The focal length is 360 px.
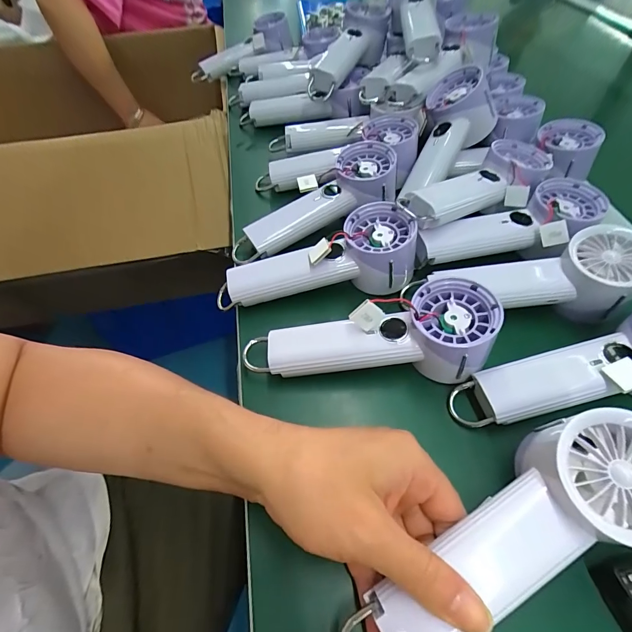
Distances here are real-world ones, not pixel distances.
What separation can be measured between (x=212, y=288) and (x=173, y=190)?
0.236m

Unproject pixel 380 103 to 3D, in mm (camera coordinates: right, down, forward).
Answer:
(80, -263, 448)

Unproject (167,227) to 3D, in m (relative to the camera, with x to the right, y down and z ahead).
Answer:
(-0.270, -0.160, 0.657)

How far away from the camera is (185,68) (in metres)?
0.627

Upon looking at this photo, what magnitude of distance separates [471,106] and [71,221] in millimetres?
696

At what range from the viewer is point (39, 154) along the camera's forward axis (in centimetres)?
63.4

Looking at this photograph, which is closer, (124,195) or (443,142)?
(443,142)

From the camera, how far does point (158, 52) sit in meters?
0.675

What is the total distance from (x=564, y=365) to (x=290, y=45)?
62.7 centimetres

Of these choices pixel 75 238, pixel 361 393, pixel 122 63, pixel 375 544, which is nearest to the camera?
pixel 375 544

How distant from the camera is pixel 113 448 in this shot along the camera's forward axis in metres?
0.254

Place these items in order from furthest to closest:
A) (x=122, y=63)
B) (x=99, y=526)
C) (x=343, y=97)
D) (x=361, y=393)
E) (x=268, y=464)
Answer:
(x=122, y=63) > (x=343, y=97) > (x=99, y=526) > (x=361, y=393) > (x=268, y=464)

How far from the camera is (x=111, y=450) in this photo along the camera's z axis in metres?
0.254

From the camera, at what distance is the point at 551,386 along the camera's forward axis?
25.5 cm

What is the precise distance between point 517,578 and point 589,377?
14.8cm

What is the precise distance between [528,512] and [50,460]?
0.333 metres

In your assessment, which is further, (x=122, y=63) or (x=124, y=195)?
(x=122, y=63)

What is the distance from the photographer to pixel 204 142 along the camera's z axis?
566mm

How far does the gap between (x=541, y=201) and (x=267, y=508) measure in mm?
360

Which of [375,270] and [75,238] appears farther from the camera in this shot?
[75,238]

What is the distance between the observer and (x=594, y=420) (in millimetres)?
190

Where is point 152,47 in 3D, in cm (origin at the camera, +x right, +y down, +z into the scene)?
(-30.9, -50.8, 68.7)

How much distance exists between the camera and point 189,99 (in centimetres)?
71.0
